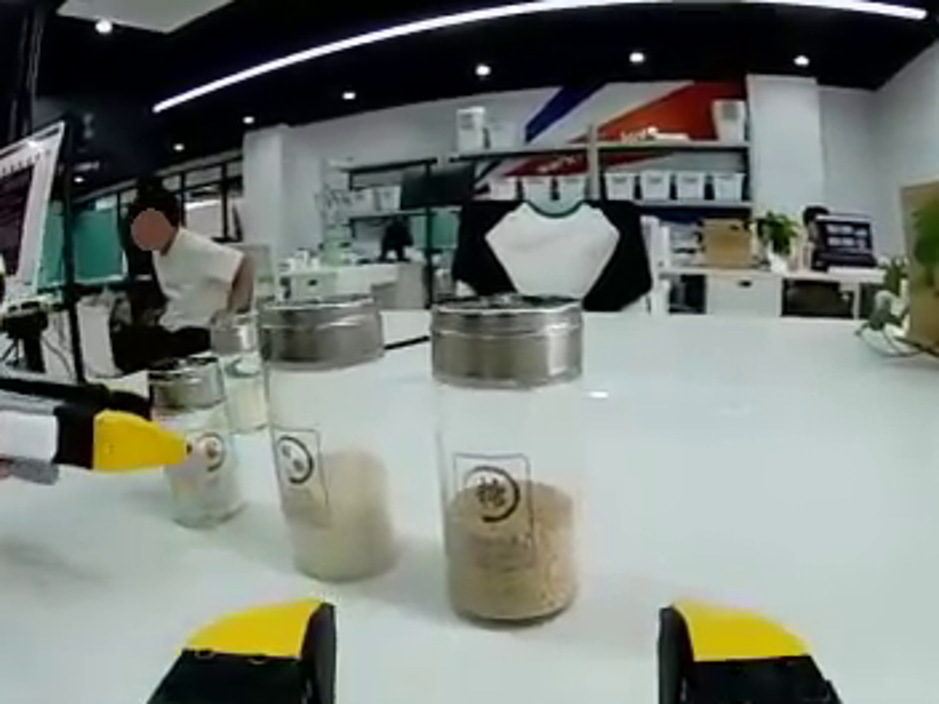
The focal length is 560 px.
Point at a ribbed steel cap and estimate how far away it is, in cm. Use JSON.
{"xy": [505, 342], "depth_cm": 17.7}
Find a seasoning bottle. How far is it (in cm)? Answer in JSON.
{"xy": [185, 385], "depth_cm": 25.1}
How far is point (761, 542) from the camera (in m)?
0.24
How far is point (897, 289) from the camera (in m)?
0.70
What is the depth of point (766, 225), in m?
2.92
